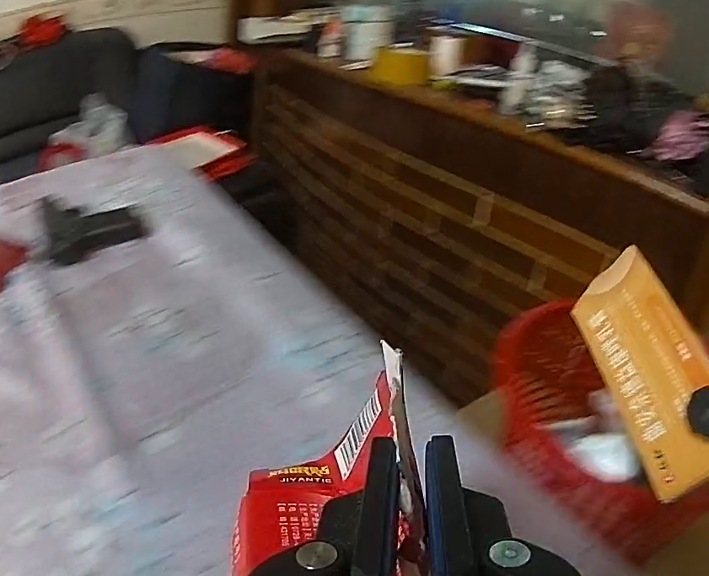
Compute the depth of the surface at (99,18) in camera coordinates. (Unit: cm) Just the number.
138.6
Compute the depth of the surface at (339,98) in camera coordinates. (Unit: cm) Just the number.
94.8
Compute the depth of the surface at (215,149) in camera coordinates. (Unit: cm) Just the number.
121.6
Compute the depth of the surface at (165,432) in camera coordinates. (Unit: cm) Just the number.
30.4
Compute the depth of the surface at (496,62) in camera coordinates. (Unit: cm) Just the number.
83.4
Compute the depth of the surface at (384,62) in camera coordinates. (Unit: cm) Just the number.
79.5
